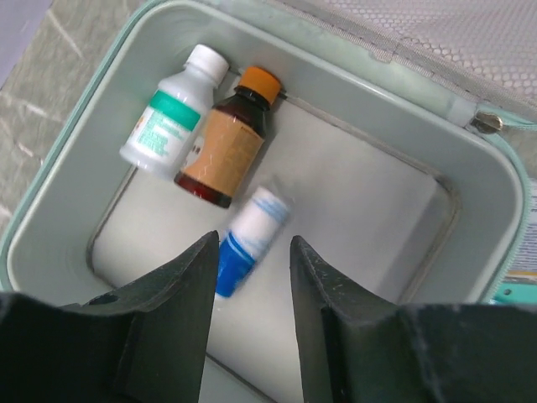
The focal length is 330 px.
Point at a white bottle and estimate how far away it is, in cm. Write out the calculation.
Pixel: (157, 146)
Endpoints: (144, 169), (213, 50)
Size in pixels = √((213 - 144)² + (169 - 50)²) = 138 px
True size ≈ 9.8 cm
Distance = focal length × true size / size in pixels = 330 × 9.8 / 138 = 23.4 cm
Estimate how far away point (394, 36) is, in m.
0.169
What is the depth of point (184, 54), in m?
0.242
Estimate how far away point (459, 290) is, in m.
0.176
